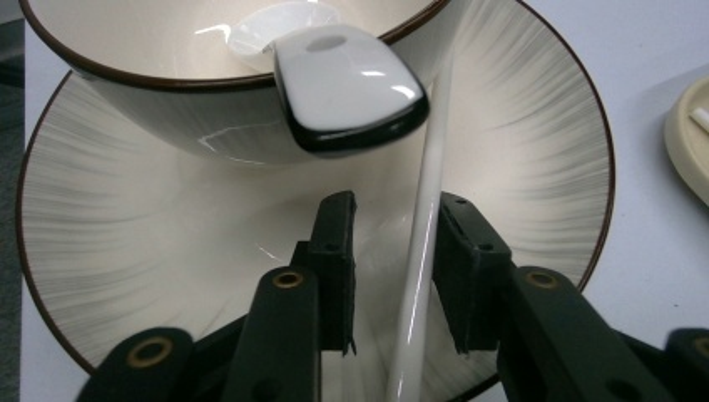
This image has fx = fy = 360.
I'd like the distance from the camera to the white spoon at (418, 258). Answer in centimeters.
7.8 centimeters
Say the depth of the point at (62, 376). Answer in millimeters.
111 millimeters
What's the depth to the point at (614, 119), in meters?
0.146 meters
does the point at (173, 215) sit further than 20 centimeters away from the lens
No
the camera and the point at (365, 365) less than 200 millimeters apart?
Yes
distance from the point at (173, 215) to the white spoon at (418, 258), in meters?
0.093 meters
